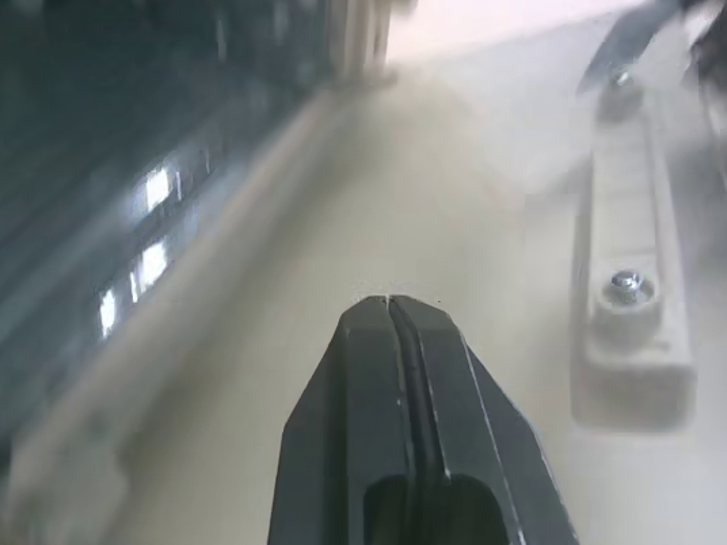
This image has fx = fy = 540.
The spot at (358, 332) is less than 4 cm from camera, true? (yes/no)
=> no
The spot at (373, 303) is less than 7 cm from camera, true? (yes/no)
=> no
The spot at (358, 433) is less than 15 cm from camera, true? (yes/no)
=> yes
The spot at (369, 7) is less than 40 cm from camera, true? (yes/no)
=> yes
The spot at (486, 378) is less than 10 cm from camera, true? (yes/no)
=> yes
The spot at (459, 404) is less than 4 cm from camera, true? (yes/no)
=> no
